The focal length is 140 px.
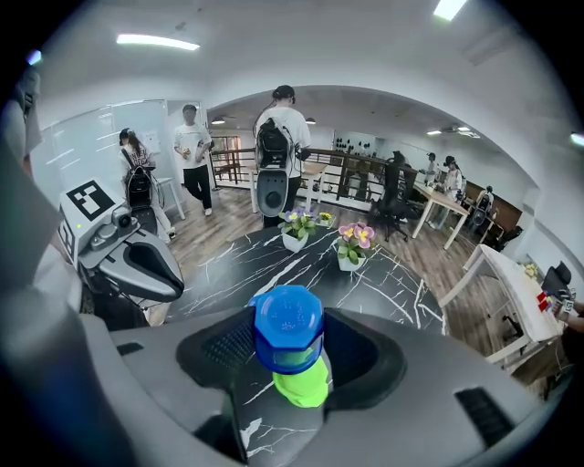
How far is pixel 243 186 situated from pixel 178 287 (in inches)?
137.25

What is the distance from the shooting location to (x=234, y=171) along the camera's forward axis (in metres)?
3.347

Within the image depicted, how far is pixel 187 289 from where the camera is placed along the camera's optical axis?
13.03 inches

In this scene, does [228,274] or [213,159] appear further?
[213,159]

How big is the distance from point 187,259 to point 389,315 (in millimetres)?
1802

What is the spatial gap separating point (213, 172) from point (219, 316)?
4226 mm

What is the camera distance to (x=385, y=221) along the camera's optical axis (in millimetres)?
1932

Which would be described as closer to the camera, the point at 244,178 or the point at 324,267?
the point at 324,267

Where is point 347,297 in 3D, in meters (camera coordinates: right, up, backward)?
(0.149, -0.155, -0.338)

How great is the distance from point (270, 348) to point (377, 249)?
551 mm

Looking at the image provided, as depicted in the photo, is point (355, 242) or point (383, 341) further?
point (355, 242)

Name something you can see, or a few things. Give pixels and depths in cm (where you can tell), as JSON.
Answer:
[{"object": "table", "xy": [315, 170], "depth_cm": 175.5}, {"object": "green cup", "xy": [302, 384]}]

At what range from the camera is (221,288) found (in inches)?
13.67

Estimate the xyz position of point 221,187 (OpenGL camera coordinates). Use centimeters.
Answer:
(-190.8, 143.0, -340.8)

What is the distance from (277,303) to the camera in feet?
0.294

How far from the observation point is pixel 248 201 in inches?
104.49

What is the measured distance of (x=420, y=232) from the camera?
1.985 metres

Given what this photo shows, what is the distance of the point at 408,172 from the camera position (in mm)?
1770
